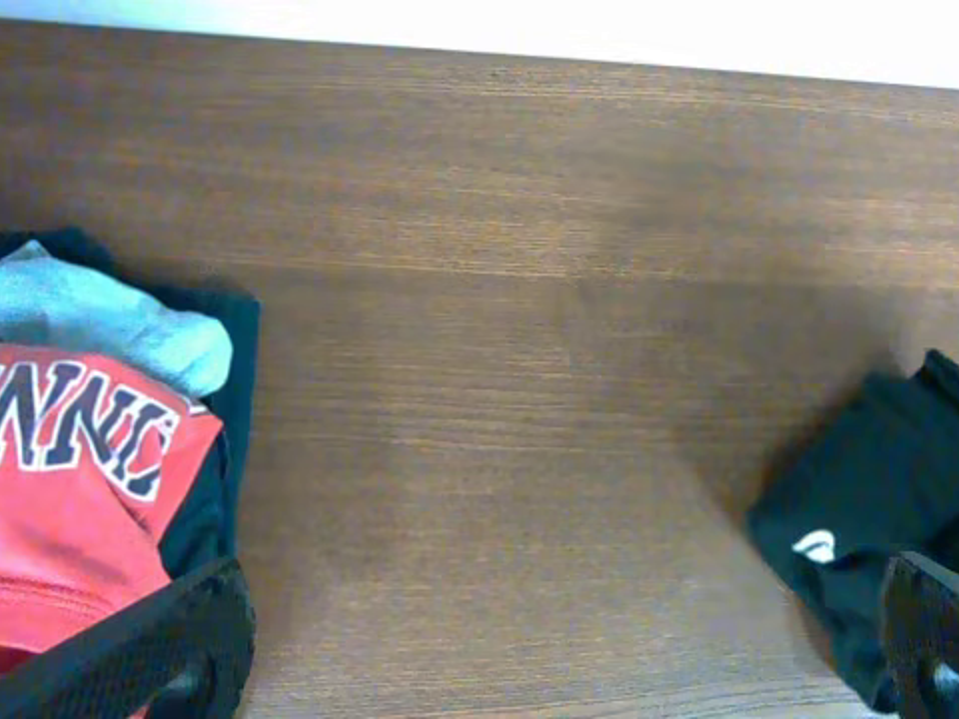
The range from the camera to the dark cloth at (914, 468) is 0.341 meters.
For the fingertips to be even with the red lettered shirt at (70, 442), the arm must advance 0.130 meters.
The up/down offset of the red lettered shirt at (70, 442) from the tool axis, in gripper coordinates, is 0.060 meters down.
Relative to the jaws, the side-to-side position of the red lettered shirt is 0.185 meters to the left.
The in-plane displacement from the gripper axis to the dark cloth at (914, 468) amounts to 0.182 meters to the right and 0.129 meters down.
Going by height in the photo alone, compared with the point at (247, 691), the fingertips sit higher.
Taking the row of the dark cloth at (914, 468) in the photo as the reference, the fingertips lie below it.
